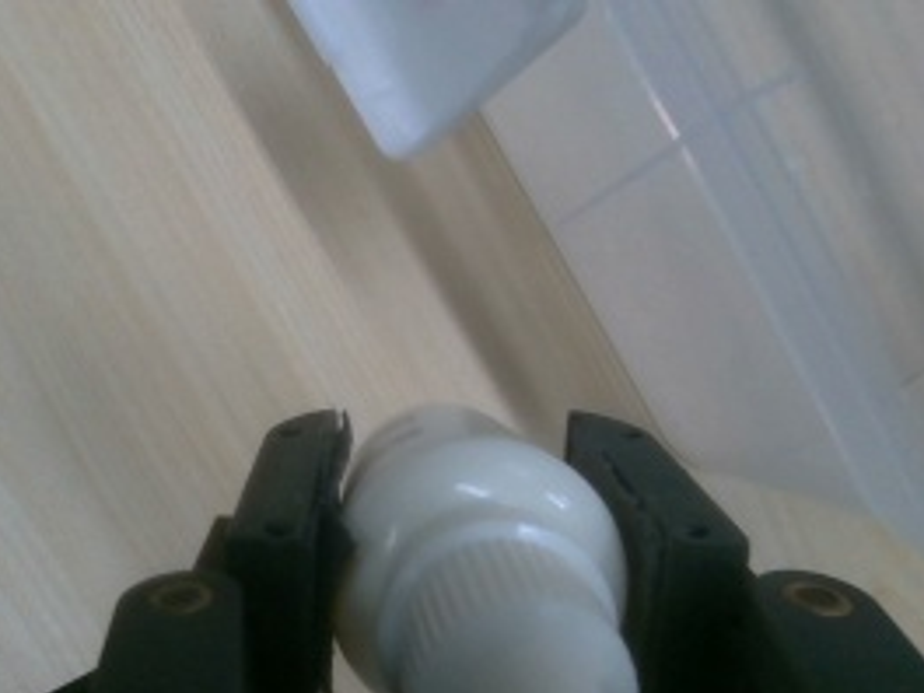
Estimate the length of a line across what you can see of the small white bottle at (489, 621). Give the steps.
True size ≈ 2.9 cm
Edges: (337, 621), (617, 621)
Size in pixels = 617 - 337 = 280 px
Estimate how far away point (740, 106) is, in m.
0.212
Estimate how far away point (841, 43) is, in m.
0.213
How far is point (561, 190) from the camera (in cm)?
20.9
